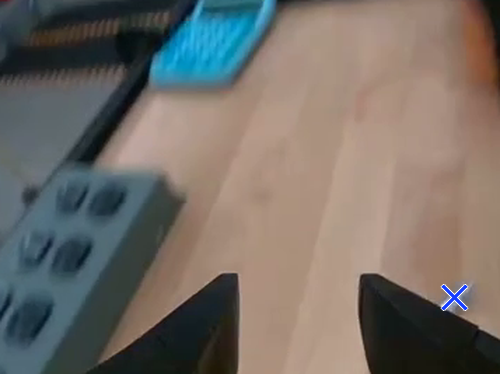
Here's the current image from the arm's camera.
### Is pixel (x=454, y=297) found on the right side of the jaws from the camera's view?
Yes

